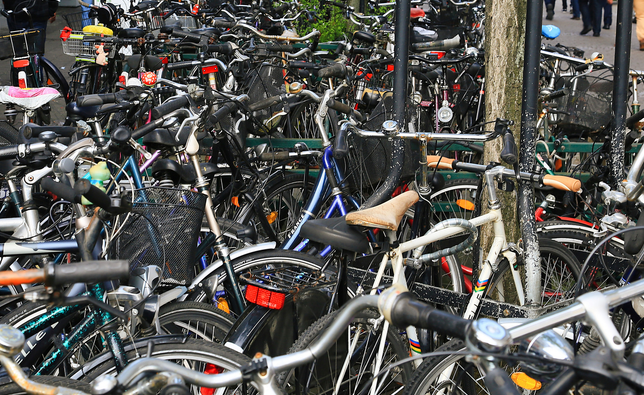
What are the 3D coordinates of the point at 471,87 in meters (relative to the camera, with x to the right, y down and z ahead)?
(1.33, -0.98, 12.83)

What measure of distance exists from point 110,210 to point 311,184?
483 cm

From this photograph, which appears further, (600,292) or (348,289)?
(348,289)

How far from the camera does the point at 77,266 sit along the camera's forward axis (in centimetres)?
315

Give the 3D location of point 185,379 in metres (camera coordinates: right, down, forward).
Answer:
(-0.28, 0.37, 2.94)

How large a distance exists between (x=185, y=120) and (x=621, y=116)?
138 inches

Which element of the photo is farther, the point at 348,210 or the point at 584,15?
the point at 584,15

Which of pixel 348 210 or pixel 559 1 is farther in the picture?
pixel 559 1

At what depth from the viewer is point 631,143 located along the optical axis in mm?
9991

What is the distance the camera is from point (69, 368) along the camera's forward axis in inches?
204

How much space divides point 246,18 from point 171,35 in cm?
617

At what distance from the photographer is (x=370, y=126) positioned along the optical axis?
958 centimetres

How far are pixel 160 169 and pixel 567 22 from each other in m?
29.2

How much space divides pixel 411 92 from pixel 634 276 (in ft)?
18.0

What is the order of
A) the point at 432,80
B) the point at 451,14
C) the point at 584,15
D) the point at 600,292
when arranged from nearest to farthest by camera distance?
the point at 600,292
the point at 432,80
the point at 451,14
the point at 584,15

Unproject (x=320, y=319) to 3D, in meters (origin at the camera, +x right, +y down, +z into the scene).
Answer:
(-0.01, 0.46, 5.41)

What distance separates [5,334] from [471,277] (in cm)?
522

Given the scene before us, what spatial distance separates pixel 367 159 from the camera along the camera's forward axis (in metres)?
8.38

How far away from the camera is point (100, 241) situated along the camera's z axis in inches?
211

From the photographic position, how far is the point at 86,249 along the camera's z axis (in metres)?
4.74

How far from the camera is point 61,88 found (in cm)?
1500

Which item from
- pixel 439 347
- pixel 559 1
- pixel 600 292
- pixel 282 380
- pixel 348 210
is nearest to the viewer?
pixel 600 292

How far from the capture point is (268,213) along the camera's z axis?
30.7 feet
